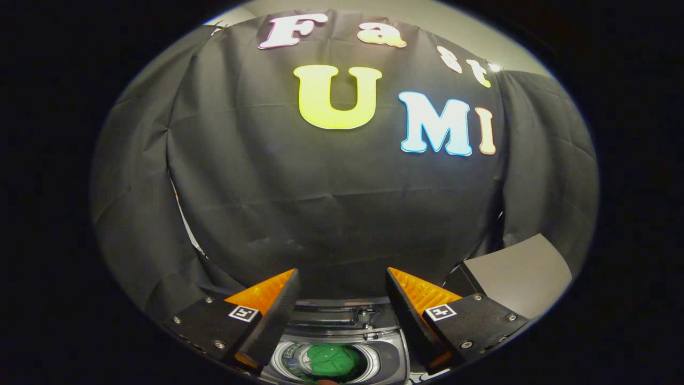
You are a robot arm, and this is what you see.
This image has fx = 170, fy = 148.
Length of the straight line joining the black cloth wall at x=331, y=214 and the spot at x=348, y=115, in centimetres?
roughly 42.9 centimetres
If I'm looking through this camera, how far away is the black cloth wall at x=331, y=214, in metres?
roughly 0.664 metres
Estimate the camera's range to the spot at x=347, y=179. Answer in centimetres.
roughly 63.8 centimetres
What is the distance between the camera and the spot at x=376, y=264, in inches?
roughly 31.1 inches
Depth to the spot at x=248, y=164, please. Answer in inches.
roughly 19.9 inches
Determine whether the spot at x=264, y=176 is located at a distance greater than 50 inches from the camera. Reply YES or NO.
NO
